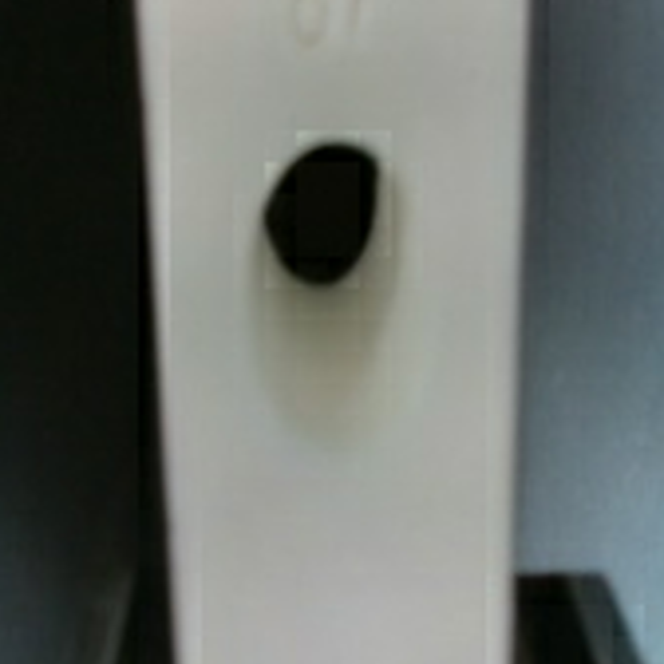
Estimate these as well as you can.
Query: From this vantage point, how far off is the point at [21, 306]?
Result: 8.1 centimeters
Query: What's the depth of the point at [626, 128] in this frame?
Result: 8.3 centimeters
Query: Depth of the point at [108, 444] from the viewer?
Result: 8.6 centimeters
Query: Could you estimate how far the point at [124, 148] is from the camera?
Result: 7.9 centimeters
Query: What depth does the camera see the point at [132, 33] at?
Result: 7.6 centimeters
